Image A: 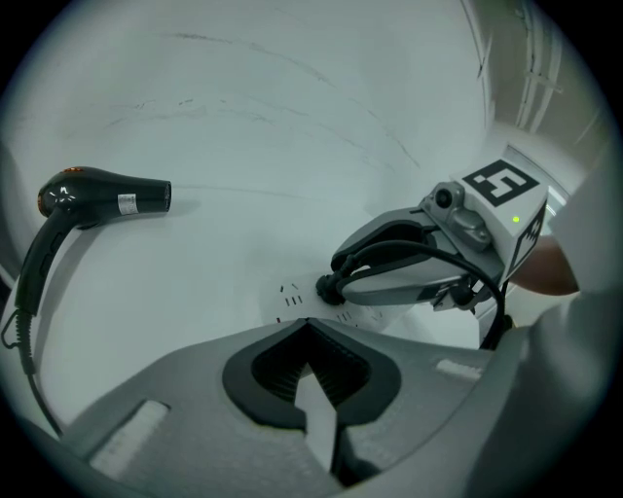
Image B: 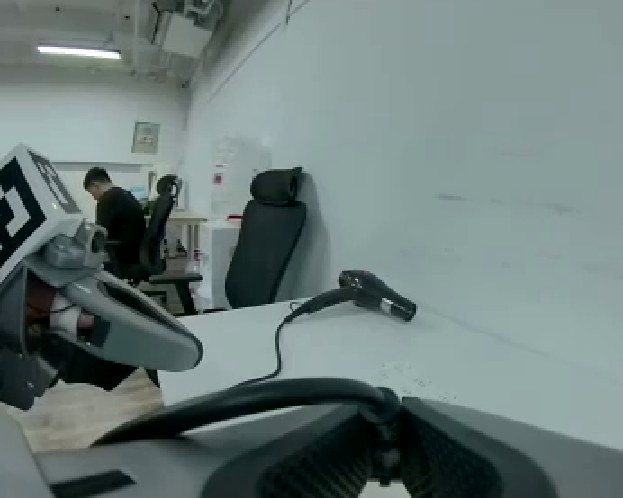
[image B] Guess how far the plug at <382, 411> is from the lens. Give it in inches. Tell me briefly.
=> Around 3.5 inches.
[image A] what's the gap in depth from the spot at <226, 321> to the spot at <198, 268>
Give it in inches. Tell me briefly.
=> Approximately 1.0 inches.
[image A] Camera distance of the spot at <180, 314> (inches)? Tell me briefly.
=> Roughly 3.8 inches from the viewpoint.
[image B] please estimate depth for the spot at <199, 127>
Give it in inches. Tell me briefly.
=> That's 148.6 inches.
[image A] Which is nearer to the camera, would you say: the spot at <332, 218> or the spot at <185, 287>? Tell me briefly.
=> The spot at <185, 287>.
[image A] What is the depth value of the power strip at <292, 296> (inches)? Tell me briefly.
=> Close to 5.2 inches.
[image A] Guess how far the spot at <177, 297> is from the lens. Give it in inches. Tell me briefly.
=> Estimated at 4.2 inches.
